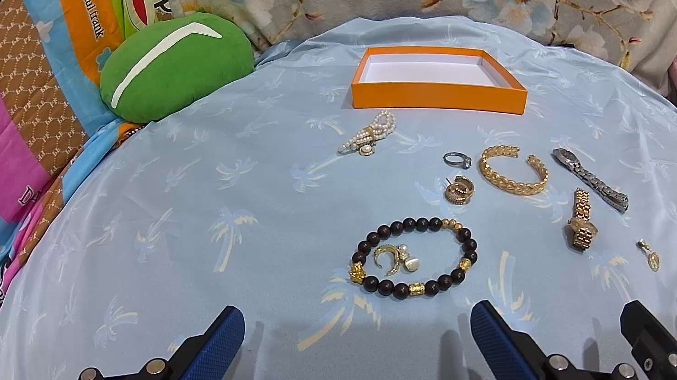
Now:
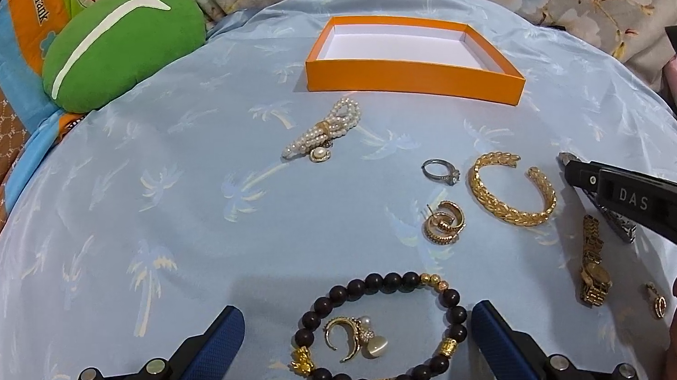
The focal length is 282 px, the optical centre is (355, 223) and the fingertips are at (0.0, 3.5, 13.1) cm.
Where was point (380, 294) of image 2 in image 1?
[414, 232]
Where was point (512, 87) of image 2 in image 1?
[518, 98]
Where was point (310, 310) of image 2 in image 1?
[364, 240]
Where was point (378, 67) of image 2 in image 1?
[409, 88]
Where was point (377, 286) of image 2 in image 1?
[411, 227]
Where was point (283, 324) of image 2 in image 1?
[342, 256]
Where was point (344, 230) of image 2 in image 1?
[386, 195]
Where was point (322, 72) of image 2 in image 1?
[363, 93]
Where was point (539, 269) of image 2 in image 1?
[535, 223]
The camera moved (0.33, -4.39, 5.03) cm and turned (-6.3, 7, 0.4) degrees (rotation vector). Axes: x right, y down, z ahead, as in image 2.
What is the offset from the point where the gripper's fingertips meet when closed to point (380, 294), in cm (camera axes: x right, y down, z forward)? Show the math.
Match in image 1: (414, 232)
Lens distortion: small
Without the rotation = (414, 232) rotated by (6.3, -7, -0.4) degrees = (379, 201)
Shift in y = 201 − 294 = -93 px
Pixels from centre = 201 − 223 = -22 px
Depth = (focal length × move down − pixels from centre × move ahead) / shift = (282 × (-4.39) − (-22) × 5.03) / (-93) = (-1237.98 − (-110.66)) / (-93) = -1127.32 / (-93) = 12.1 cm
Right of the camera = (x − centre x) × depth / focal length = (380 − 355) × 12.1 / 282 = 1.1 cm
Down from the camera = (y − centre y) × depth / focal length = (294 − 223) × 12.1 / 282 = 3.0 cm
Offset = (right, down, depth) − fingertips = (1.1, 3.0, 12.1) − (0.0, 3.5, 13.1) = (1.1, -0.5, -1.0) cm
Would closing now pinch that exact spot? yes
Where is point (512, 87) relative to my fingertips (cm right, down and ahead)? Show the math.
Match in image 1: (518, 98)
Lens distortion: too large to triangulate
Estimated depth ≈ 21.1 cm
Right of the camera ≈ 14.6 cm
Down from the camera ≈ -12.8 cm
Offset = (right, down, depth) − fingertips = (14.6, -12.8, 21.1) − (0.0, 3.5, 13.1) = (14.6, -16.3, 8.0) cm
Would closing now pinch that exact spot? no
